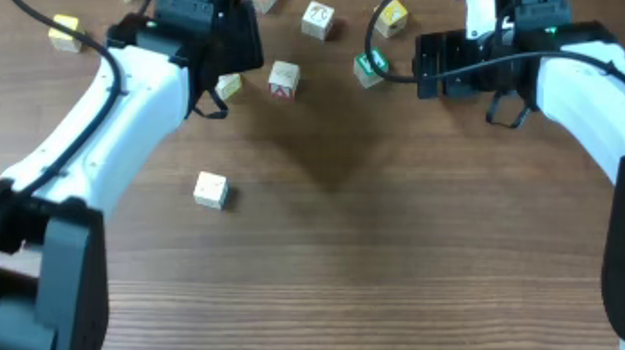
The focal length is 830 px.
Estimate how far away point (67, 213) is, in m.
0.49
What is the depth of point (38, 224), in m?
0.51
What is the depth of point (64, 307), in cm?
49.0
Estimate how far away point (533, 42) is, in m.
0.68
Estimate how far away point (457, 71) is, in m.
0.86
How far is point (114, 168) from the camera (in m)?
0.55
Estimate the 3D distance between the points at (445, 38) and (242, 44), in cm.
20.9
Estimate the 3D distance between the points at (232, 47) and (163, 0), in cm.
13.7
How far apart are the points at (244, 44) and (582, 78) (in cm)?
33.4
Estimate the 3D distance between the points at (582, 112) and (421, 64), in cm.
27.4
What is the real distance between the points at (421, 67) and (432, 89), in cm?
2.8
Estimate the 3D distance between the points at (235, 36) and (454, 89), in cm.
23.4
